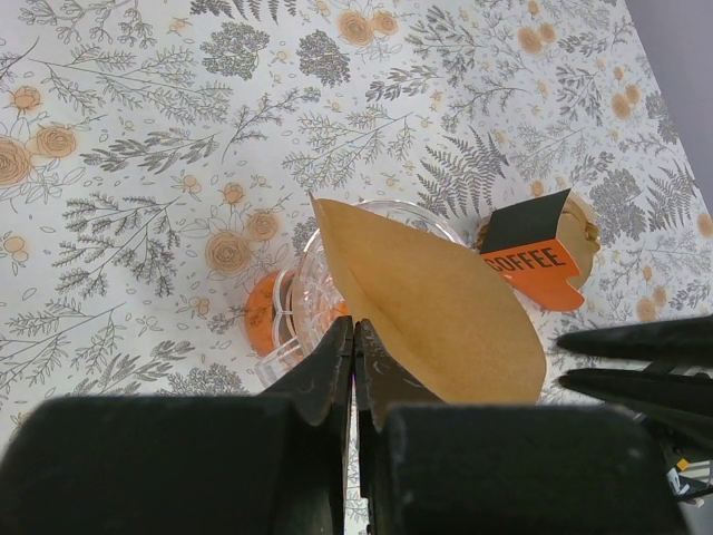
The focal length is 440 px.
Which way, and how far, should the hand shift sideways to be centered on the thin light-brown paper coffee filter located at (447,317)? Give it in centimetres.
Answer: 3.4 cm right
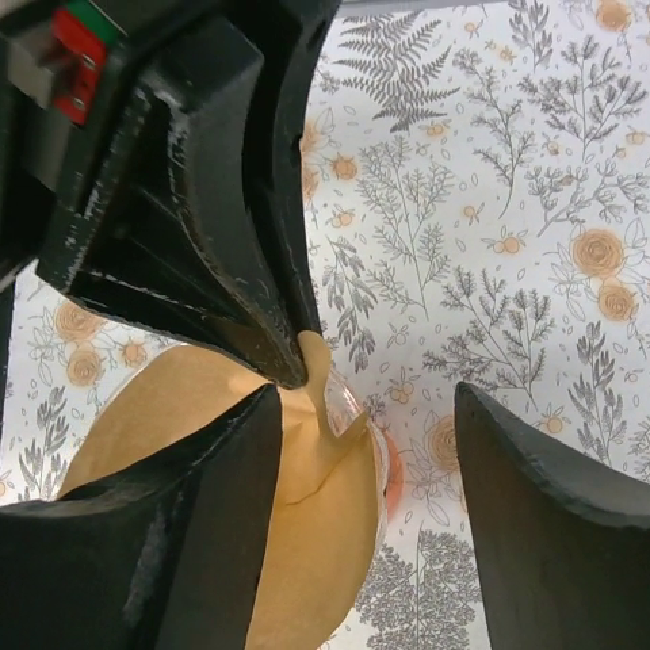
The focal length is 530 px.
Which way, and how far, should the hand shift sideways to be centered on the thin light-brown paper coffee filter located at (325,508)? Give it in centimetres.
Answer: 1.1 cm left
